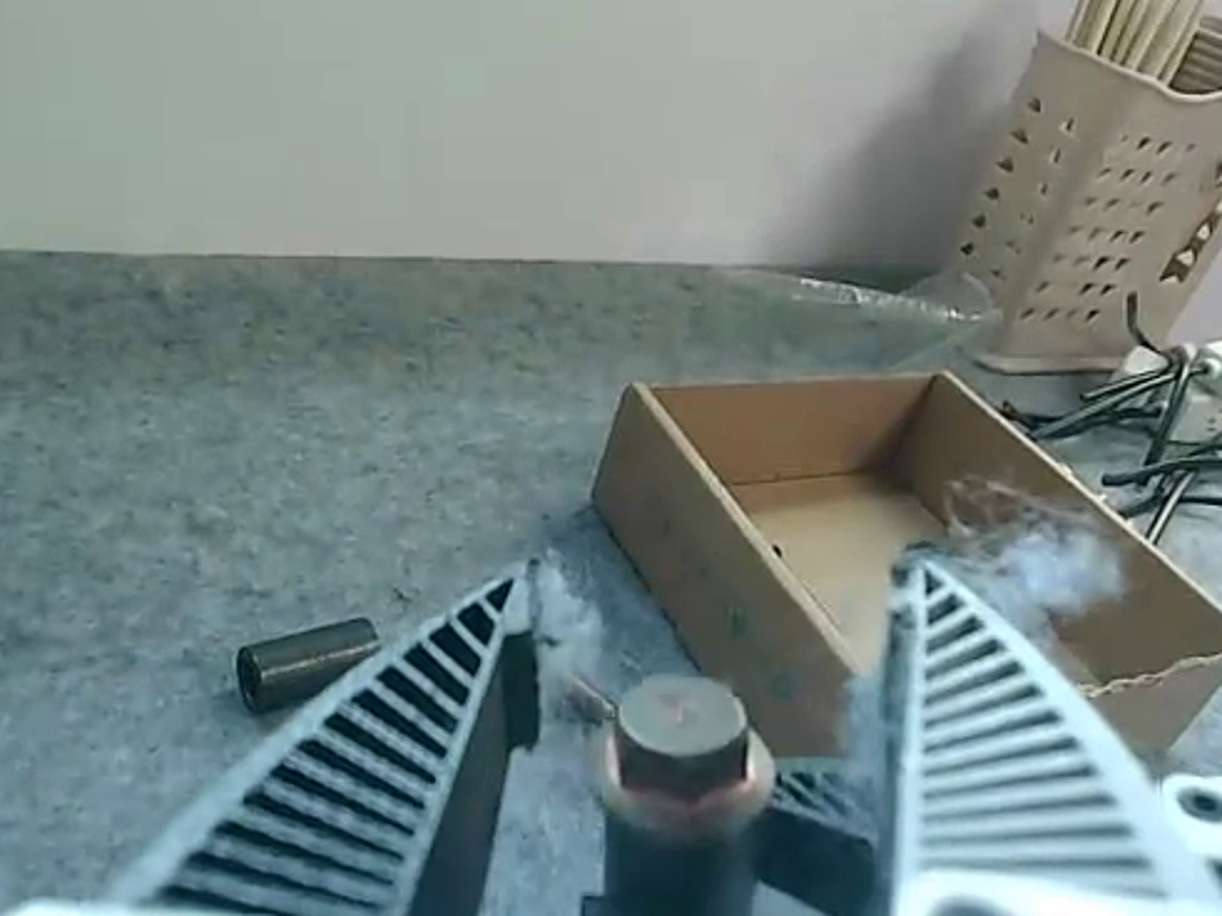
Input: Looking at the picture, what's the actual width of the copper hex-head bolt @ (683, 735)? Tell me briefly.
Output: About 1.5 cm.
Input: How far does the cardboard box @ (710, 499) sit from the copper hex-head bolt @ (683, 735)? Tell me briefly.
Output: It comes to 21.6 cm.
